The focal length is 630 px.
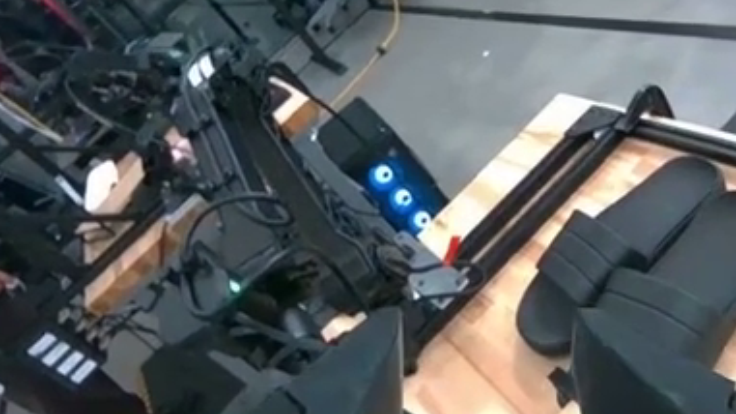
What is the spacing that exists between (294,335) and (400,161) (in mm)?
1816

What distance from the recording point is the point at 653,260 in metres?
0.593

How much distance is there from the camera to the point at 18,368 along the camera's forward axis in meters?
1.735

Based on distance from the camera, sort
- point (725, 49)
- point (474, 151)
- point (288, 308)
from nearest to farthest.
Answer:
point (288, 308) → point (725, 49) → point (474, 151)

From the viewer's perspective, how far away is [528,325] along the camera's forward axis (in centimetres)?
64.2

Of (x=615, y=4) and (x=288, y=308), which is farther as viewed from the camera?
(x=615, y=4)

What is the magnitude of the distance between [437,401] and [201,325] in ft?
1.073

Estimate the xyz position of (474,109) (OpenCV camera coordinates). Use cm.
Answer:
(52.8, -47.9, 307.1)

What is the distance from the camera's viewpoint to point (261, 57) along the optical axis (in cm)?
69.3

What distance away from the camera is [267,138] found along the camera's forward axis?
654 mm

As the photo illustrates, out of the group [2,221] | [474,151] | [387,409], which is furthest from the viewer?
[474,151]

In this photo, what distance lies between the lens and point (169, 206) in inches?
67.57

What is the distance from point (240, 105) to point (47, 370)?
4.657ft

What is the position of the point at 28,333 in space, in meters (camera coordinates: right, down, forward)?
(-0.879, 0.332, 1.730)

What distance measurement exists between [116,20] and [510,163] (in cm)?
442.0

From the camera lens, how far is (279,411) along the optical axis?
71 millimetres

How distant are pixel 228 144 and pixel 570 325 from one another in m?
0.370

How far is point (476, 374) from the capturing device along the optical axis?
0.682 metres

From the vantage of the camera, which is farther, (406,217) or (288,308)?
(406,217)

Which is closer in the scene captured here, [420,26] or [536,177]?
[536,177]

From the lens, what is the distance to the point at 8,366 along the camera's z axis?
5.665 feet

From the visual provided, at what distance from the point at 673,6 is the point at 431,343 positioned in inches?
96.38

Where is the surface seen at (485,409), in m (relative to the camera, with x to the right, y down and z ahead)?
(0.124, 0.211, 0.642)
